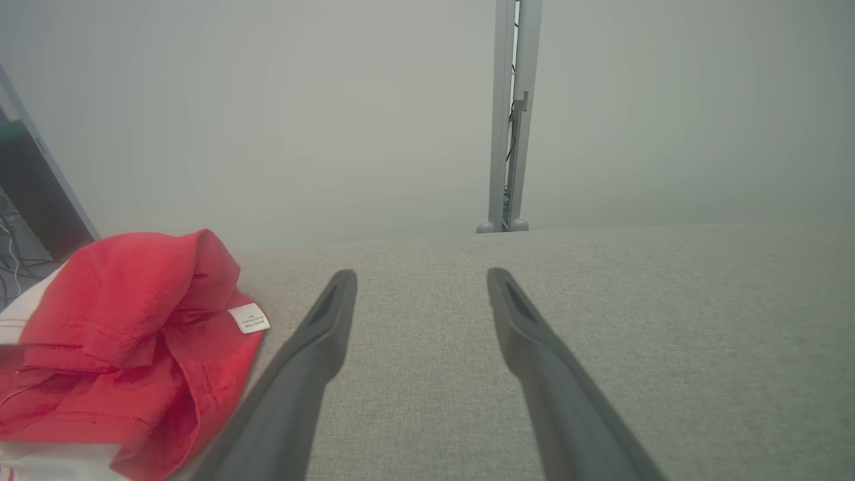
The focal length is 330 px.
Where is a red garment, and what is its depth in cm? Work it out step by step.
Pixel: (131, 356)
Edge pixels: (100, 442), (163, 234)
Size in the image = sqrt((163 - 100)^2 + (442 - 234)^2) = 217 px
True size: about 13.4 cm
Depth = focal length * true size / size in the image = 330 * 13.4 / 217 = 20.4 cm
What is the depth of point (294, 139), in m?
0.647
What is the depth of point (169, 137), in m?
0.649
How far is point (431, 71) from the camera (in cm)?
57.7
